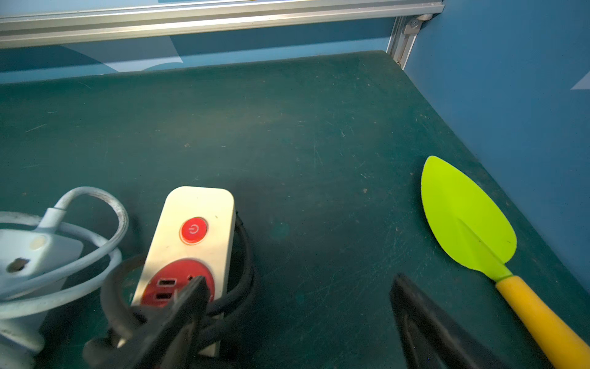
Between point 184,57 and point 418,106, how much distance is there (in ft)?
1.299

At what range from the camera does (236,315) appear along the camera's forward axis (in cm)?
11.2

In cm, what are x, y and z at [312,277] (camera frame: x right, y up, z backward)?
(1.4, -8.0, -17.3)

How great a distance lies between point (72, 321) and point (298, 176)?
214 millimetres

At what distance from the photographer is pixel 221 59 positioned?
1.237ft

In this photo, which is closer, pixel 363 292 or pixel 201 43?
pixel 363 292

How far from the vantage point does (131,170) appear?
0.239 metres

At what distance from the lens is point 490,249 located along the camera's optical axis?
0.181 m

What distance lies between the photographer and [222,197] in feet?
0.482

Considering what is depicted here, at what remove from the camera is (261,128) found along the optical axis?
0.919 feet

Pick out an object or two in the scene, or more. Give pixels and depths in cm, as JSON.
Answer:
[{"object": "cream strip", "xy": [198, 207], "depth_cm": 14.1}]

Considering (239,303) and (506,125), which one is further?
(506,125)

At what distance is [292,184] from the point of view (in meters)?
0.227

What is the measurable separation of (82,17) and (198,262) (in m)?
0.372

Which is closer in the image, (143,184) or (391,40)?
(143,184)

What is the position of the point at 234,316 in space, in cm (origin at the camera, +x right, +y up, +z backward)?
(-3.3, -7.1, -11.1)

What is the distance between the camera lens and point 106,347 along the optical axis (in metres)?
0.095

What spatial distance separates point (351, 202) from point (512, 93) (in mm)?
217
